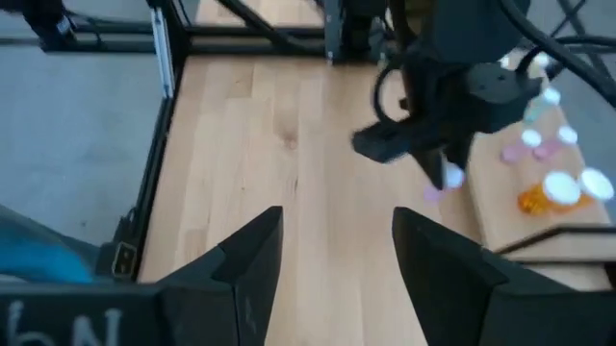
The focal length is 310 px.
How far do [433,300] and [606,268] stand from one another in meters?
0.595

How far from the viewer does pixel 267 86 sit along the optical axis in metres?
0.625

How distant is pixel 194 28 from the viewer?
664mm

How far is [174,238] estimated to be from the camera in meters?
0.492

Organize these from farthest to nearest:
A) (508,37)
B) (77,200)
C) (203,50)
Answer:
(77,200) > (203,50) > (508,37)

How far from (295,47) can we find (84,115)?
1.440 m

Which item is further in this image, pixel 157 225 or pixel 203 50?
pixel 203 50

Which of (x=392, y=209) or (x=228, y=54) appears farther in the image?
(x=228, y=54)

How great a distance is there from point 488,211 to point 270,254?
479 mm

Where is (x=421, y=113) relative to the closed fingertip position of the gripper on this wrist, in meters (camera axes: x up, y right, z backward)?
(0.071, 0.094, -0.176)

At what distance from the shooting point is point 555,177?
0.423 metres

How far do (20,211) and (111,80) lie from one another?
76.8 cm

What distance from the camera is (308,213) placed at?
0.513 meters

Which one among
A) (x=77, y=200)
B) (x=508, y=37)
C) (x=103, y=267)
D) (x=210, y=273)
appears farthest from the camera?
(x=77, y=200)

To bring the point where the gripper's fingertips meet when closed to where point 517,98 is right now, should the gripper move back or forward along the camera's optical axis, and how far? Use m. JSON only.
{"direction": "forward", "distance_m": 0.122}

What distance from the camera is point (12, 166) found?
4.682 feet

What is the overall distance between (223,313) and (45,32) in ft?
2.673

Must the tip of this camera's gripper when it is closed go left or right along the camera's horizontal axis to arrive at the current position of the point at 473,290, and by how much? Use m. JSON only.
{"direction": "right", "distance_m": 0.023}

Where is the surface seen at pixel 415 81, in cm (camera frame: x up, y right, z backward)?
(8.1, 9.7, -27.9)

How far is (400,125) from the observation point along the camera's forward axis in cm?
27.6

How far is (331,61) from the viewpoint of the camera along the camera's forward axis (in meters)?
0.656

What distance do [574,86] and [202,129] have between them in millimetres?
2118

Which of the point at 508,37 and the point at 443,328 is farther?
the point at 508,37

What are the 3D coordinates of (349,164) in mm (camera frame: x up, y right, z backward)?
(11, 75, -552)

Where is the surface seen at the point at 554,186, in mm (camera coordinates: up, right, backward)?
(-22, 336, -417)

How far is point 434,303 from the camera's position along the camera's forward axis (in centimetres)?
7.8

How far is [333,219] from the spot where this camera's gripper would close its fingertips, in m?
0.406
